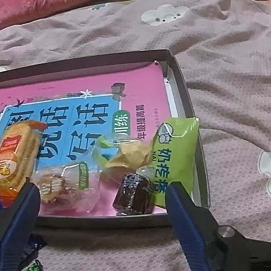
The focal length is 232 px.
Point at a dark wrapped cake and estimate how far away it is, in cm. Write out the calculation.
Location: (133, 195)
Endpoints: (117, 190), (154, 190)
Size in the image = 154 - 117 = 37 px
Actual size ≈ 2.7 cm
Distance from the camera = focal length * actual size / size in the image = 232 * 2.7 / 37 = 16.9 cm
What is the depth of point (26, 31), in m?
0.470
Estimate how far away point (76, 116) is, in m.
0.271
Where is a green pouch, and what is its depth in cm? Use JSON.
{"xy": [175, 153], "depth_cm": 17.9}
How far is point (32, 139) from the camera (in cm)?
23.4
